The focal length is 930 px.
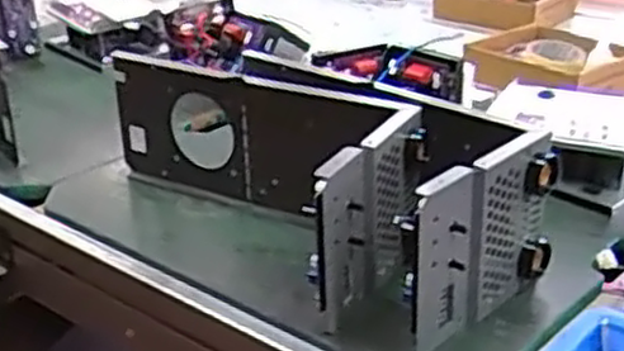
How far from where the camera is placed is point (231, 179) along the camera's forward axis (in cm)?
102.0

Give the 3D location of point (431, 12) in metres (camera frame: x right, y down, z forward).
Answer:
(0.225, -0.307, 1.745)

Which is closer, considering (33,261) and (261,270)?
(261,270)

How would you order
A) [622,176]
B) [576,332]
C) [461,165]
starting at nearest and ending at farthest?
[576,332], [461,165], [622,176]

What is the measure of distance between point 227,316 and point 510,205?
0.884 feet

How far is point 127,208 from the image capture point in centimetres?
103.6

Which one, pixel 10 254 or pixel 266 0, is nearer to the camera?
pixel 10 254

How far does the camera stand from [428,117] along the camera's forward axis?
33.60 inches

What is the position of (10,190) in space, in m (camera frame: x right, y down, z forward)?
(-0.348, 0.018, 1.079)

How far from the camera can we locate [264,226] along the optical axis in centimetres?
98.3

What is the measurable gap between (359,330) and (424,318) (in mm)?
74

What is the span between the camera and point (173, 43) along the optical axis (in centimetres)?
139.2

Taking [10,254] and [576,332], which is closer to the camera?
[576,332]

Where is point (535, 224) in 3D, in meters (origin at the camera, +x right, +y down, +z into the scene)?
(0.201, 0.044, 0.826)

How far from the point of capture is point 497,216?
777mm

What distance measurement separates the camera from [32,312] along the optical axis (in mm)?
1615

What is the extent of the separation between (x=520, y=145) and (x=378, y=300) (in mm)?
194

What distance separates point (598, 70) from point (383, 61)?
1.084 feet

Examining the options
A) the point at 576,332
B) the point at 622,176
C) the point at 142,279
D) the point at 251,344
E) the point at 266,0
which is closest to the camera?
the point at 576,332

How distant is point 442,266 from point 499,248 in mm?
76

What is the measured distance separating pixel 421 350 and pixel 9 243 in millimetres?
518

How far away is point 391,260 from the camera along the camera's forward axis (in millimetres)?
873

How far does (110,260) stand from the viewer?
92.9 cm
